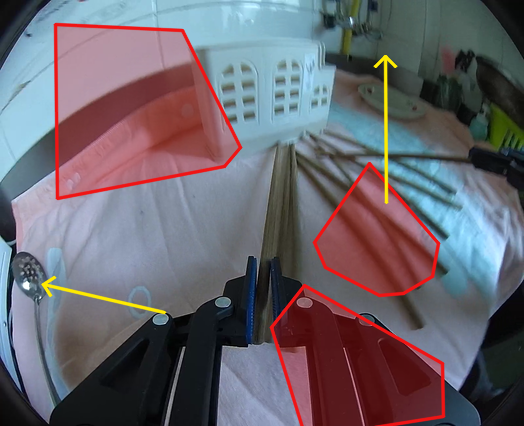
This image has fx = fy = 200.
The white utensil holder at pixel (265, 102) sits eight inches from the camera.
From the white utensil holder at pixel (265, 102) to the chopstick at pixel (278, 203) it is five inches.
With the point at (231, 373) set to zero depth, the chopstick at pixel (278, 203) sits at four inches.
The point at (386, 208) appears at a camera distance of seven inches.
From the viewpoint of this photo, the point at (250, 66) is seven inches away.
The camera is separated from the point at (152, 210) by eight inches.
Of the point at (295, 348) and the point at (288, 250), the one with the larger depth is the point at (288, 250).
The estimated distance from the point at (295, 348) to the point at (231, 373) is two inches.
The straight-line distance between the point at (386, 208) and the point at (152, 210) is ten inches.
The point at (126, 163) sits nine inches from the camera.
